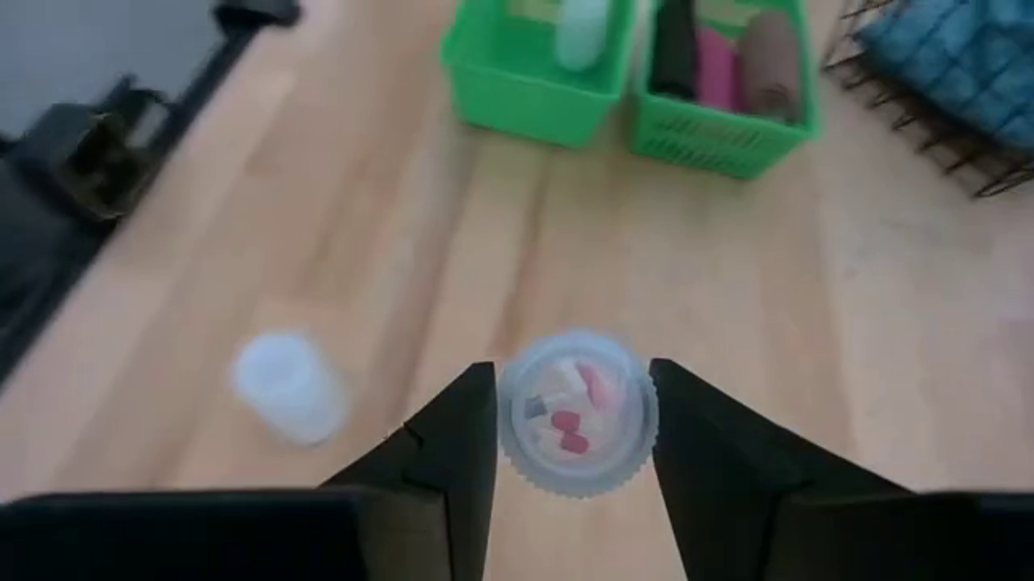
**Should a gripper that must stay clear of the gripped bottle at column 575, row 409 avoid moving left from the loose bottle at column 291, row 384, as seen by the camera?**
no

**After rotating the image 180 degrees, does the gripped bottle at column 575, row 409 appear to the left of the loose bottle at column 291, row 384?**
yes

